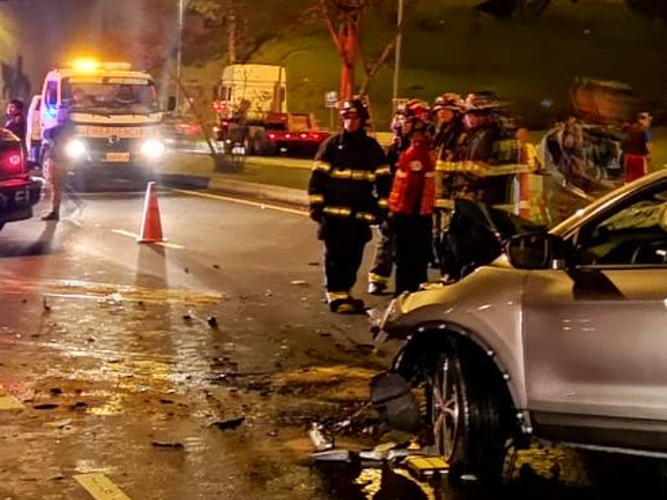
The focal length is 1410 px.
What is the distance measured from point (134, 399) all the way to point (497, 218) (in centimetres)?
361

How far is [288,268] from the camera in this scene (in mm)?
14829

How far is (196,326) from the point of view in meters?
11.0

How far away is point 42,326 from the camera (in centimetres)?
1072

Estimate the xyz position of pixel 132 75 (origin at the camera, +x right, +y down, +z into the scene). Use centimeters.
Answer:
(-376, -328, 2619)

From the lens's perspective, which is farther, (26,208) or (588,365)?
(26,208)

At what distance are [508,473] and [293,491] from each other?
42.6 inches

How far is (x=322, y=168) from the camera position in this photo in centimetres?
1125

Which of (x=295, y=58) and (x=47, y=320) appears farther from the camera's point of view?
(x=295, y=58)

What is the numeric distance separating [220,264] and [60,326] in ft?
14.4

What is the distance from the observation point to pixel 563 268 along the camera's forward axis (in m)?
6.28

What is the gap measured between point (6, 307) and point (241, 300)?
80.1 inches

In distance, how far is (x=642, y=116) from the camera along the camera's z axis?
16.6 meters

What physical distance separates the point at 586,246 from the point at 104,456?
2.61m

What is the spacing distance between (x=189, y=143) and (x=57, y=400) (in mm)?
33911

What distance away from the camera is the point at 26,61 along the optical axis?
64.7 metres

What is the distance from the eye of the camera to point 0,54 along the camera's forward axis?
66.3 meters

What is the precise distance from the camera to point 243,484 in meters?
6.67

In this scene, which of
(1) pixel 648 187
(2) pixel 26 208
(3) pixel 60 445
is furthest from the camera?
(2) pixel 26 208

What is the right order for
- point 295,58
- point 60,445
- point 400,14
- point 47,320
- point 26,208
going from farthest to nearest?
point 295,58 > point 400,14 > point 26,208 > point 47,320 > point 60,445

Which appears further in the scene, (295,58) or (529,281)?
(295,58)

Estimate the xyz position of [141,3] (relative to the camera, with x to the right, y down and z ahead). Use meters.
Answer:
(-8.08, -10.33, 58.35)

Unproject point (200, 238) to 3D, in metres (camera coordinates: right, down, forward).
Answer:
(-1.66, -0.15, 17.60)
